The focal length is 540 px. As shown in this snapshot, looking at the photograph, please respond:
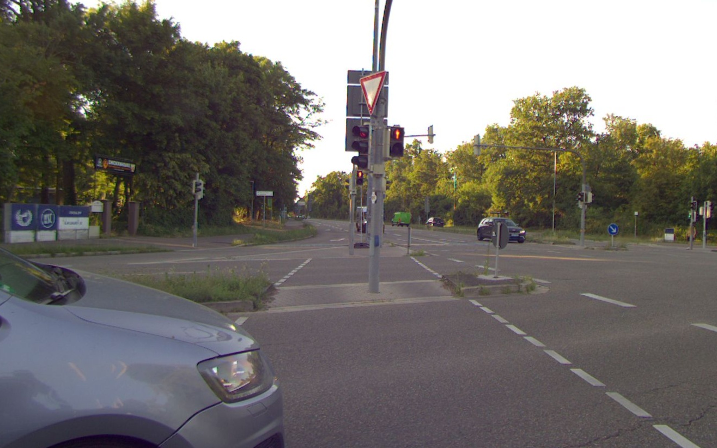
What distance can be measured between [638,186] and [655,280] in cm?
5990

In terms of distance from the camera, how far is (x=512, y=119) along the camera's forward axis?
77.9m

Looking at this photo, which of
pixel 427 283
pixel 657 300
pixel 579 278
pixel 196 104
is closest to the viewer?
pixel 657 300

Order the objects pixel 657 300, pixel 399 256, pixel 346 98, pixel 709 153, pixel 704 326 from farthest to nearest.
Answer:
pixel 709 153
pixel 346 98
pixel 399 256
pixel 657 300
pixel 704 326

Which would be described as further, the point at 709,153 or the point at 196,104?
the point at 709,153

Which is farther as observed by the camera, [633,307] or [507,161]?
[507,161]

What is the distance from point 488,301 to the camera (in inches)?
350

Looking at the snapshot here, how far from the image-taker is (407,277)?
11.9m

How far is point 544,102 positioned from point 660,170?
702 inches

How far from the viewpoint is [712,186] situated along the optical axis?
5331cm

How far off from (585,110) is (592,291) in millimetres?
67986

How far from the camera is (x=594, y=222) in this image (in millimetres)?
59874

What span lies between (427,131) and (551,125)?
162 feet

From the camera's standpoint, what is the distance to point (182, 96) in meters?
33.1

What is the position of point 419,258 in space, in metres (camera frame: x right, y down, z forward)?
(1.98, 1.07, 17.26)

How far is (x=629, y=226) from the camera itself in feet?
186

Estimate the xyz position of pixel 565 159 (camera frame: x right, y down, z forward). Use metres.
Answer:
(26.31, -7.88, 67.24)

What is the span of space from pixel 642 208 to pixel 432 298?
57547mm

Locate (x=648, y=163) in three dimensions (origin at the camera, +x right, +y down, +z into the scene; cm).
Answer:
(3357, -678, 6104)

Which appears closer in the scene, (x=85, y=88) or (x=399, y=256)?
(x=399, y=256)

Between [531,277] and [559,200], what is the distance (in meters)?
57.6

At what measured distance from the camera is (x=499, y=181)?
73536 mm

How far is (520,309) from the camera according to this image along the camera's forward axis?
818cm
